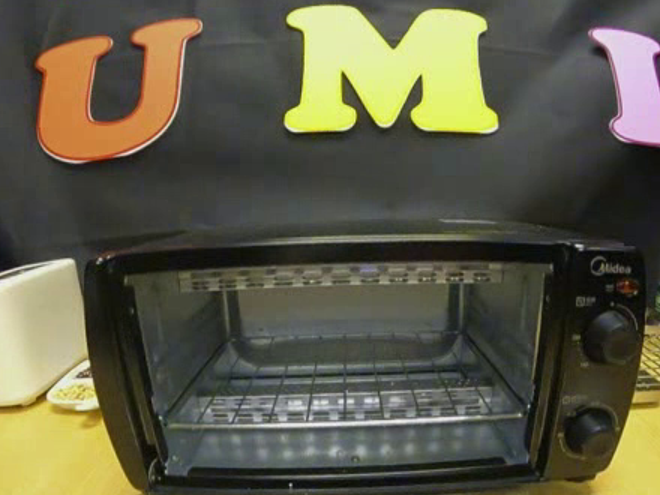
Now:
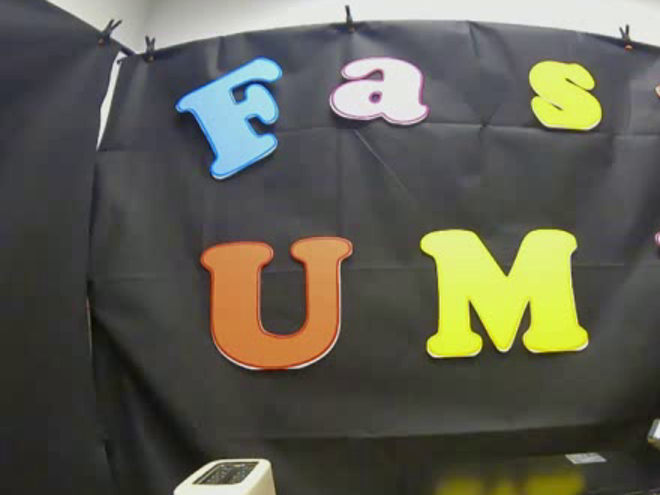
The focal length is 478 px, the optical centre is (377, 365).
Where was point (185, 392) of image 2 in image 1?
[3, 199]
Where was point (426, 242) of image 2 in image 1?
[294, 16]
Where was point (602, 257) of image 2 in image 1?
[519, 43]
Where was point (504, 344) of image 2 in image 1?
[386, 119]
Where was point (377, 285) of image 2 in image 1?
[228, 60]
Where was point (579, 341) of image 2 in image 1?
[485, 123]
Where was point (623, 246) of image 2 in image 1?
[547, 37]
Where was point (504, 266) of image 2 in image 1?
[391, 40]
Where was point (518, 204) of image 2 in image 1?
out of view
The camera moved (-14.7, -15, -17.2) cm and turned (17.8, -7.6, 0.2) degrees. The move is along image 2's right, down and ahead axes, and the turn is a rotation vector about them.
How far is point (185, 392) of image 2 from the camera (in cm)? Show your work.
In image 1: (3, 199)
Lens distortion: too large to triangulate
Depth ≈ 89.6 cm
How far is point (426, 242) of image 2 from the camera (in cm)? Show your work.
In image 1: (294, 16)
Lens distortion: too large to triangulate
Depth ≈ 90.1 cm
